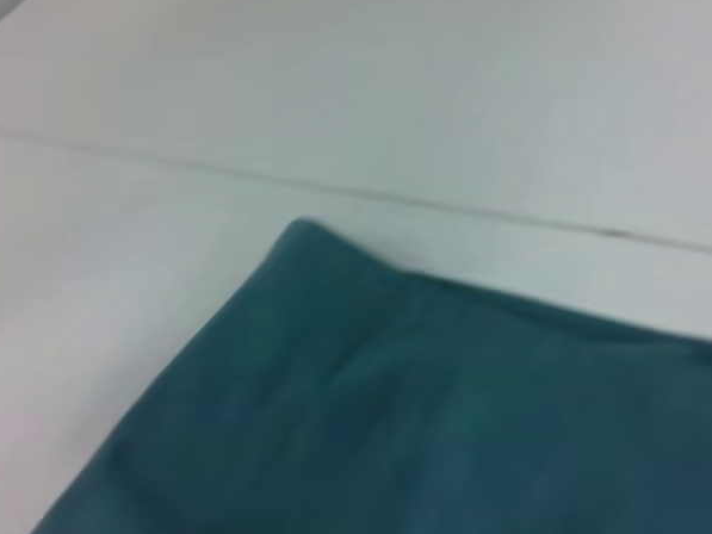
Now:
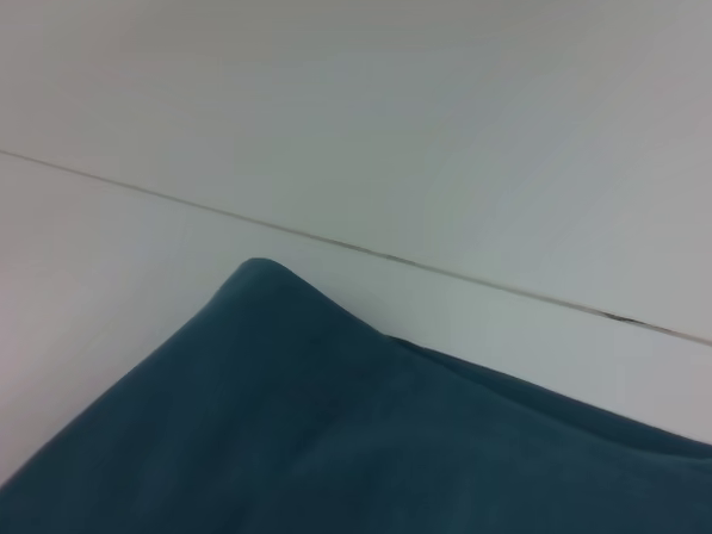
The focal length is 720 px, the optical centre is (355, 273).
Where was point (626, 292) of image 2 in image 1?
[616, 212]
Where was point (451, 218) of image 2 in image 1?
[467, 162]
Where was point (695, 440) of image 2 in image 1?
[664, 332]
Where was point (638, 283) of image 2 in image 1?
[627, 202]
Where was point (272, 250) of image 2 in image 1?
[317, 207]
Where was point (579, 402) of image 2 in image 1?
[567, 309]
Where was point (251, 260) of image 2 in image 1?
[295, 220]
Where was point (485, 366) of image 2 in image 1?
[492, 287]
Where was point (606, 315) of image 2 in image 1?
[597, 234]
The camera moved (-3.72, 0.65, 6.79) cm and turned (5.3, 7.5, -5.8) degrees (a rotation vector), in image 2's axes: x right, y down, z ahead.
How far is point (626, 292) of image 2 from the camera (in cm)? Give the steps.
Same point in image 1: (616, 212)
Lens distortion: small
Without the rotation = (616, 212) rotated by (-5.3, -7.5, 5.8) degrees = (515, 301)
Shift in x = 515 - 626 = -111 px
Pixels from centre = 515 - 355 = 160 px
Depth = (focal length × move right - pixels from centre × move ahead) / shift = (720 × (-3.72) - 160 × 6.79) / (-111) = (-2678.4 - 1086.4) / (-111) = -3764.8 / (-111) = 33.9 cm
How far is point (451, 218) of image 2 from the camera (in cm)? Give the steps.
Same point in image 1: (467, 162)
Lens distortion: small
Without the rotation = (467, 162) rotated by (-5.3, -7.5, 5.8) degrees = (378, 237)
Shift in x = 378 - 451 = -73 px
Pixels from centre = 378 - 355 = 23 px
Depth = (focal length × move right - pixels from centre × move ahead) / shift = (720 × (-3.72) - 23 × 6.79) / (-73) = (-2678.4 - 156.17) / (-73) = -2834.57 / (-73) = 38.8 cm
